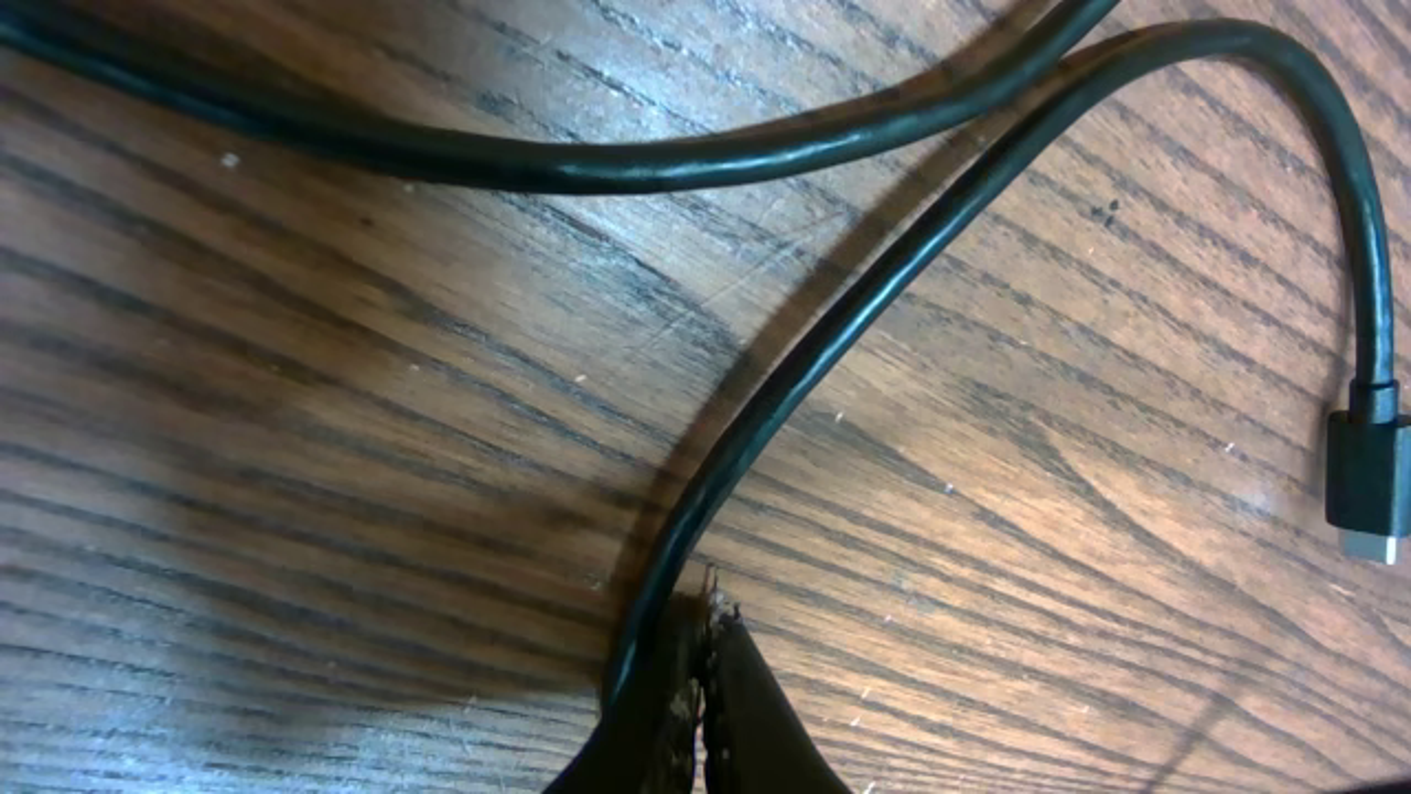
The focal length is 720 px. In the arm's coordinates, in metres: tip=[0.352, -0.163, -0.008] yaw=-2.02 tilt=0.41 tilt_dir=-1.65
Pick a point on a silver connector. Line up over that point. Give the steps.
Silver connector: at (1370, 548)
Spot straight below the gripper: (693, 641)
Error right in the picture: about 0.139 m
Error up in the picture: about -0.008 m (measured parallel to the ground, though from here the point appears above the landing spot)
Picture right, in the arm's axes = (cos(yaw), sin(yaw)) = (cos(-2.02), sin(-2.02)) = (-0.434, -0.901)
Picture up, in the arm's axes = (-sin(yaw), cos(yaw)) = (0.901, -0.434)
Move = error right * picture right + error up * picture up = 0.139 * (-0.434, -0.901) + (-0.008) * (0.901, -0.434) = (-0.068, -0.122) m
Goal = tip + move = (0.352, -0.163) + (-0.068, -0.122) = (0.284, -0.285) m
Distance to move = sqrt((-0.068)^2 + (-0.122)^2) = 0.140 m
Already lined up (within 0.02 m)? 0.140 >= 0.02, so no
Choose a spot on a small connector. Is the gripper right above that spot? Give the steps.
Small connector: at (1370, 444)
Spot straight below the gripper: (693, 641)
Error right in the picture: about 0.131 m
Error up in the picture: about 0.014 m
Picture right, in the arm's axes = (cos(yaw), sin(yaw)) = (cos(-2.02), sin(-2.02)) = (-0.434, -0.901)
Picture up, in the arm's axes = (-sin(yaw), cos(yaw)) = (0.901, -0.434)
Move = error right * picture right + error up * picture up = 0.131 * (-0.434, -0.901) + 0.014 * (0.901, -0.434) = (-0.044, -0.124) m
Goal = tip + move = (0.352, -0.163) + (-0.044, -0.124) = (0.308, -0.287) m
Distance to move = sqrt((-0.044)^2 + (-0.124)^2) = 0.132 m
Lined up (within 0.02 m)? 0.132 >= 0.02, so no
